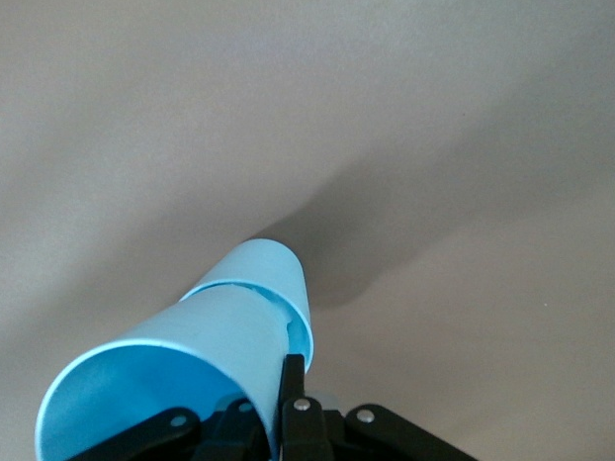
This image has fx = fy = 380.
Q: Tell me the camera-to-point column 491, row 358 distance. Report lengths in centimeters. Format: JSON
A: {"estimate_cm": 27.9}
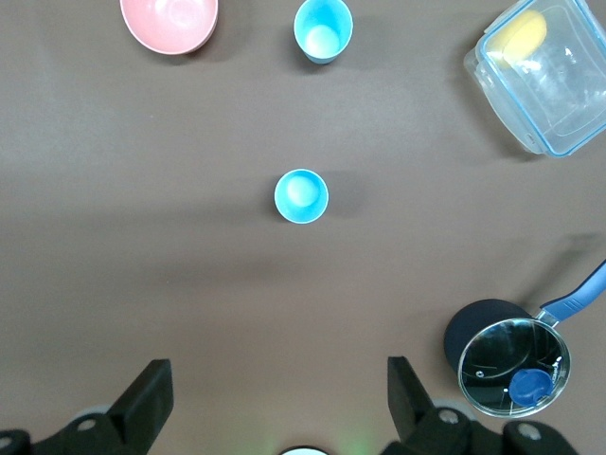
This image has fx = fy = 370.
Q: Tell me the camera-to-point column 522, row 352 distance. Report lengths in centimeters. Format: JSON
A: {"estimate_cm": 53.9}
